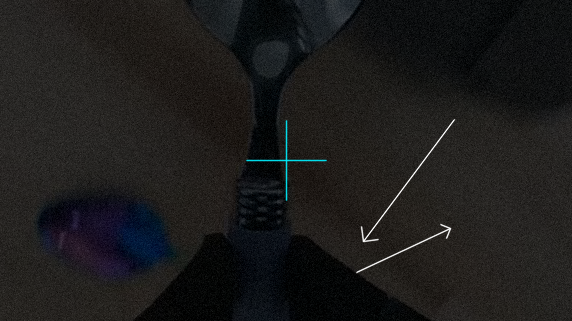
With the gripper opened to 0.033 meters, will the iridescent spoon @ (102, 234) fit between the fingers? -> No.
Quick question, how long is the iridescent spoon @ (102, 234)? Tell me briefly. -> Measured along its longest side, the iridescent spoon @ (102, 234) is about 0.064 meters.
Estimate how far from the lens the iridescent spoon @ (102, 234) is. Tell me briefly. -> Seen from the camera, the iridescent spoon @ (102, 234) lies at a depth of 0.235 meters.
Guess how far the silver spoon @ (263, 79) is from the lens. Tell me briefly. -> The silver spoon @ (263, 79) lies at roughly 0.093 meters from the camera.
